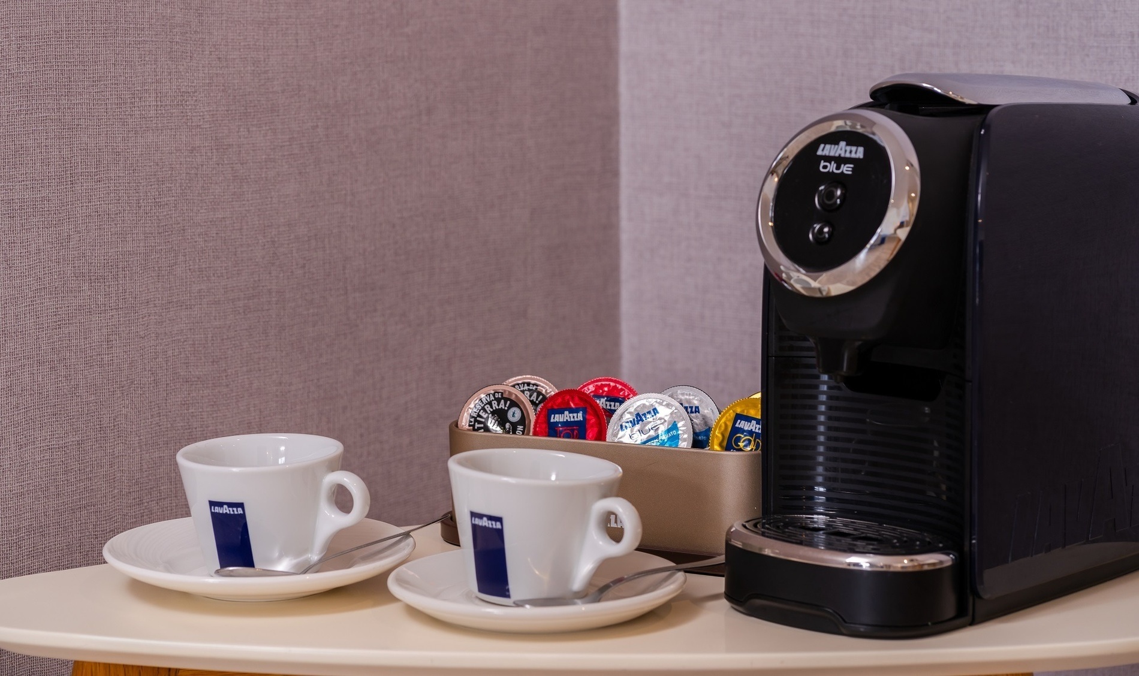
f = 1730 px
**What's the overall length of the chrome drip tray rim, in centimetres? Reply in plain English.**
11 cm or so.

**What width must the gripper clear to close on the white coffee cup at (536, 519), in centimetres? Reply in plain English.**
About 9 cm across.

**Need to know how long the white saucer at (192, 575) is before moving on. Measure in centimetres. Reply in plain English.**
Around 15 cm, longest side.

